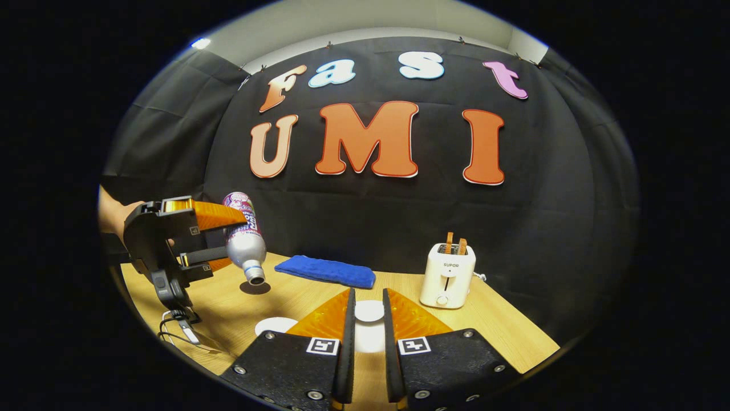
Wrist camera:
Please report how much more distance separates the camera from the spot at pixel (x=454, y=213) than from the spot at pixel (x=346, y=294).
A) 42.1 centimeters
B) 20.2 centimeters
A
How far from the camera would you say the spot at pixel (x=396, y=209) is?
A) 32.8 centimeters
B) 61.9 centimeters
B
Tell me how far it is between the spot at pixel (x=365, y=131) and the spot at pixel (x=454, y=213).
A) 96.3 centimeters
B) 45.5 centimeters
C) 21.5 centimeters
B
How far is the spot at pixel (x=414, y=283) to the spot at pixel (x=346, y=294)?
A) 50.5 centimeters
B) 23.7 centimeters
A
